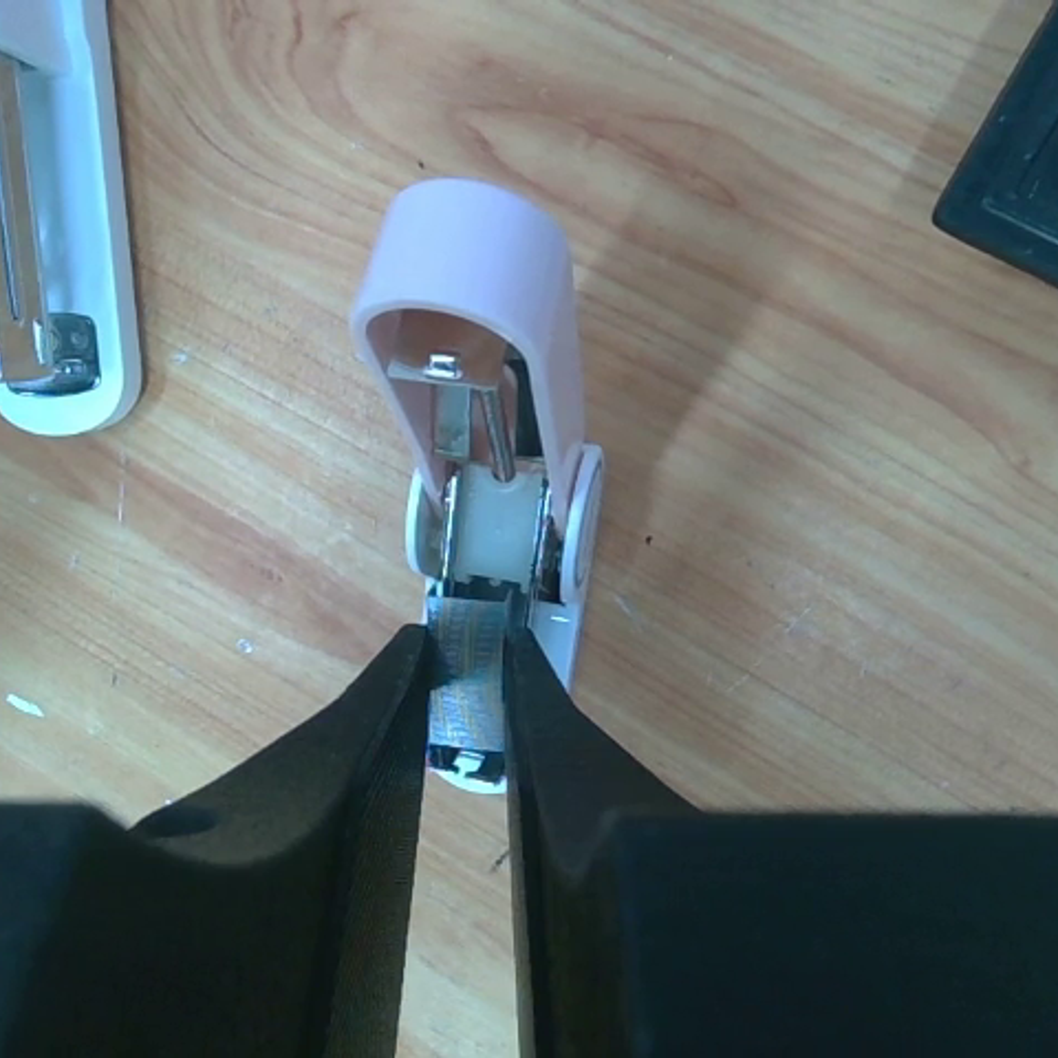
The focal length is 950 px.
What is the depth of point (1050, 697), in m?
0.156
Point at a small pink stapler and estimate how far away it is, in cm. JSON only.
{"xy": [463, 314], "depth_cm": 9.5}
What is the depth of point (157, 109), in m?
0.170
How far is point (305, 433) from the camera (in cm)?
17.5
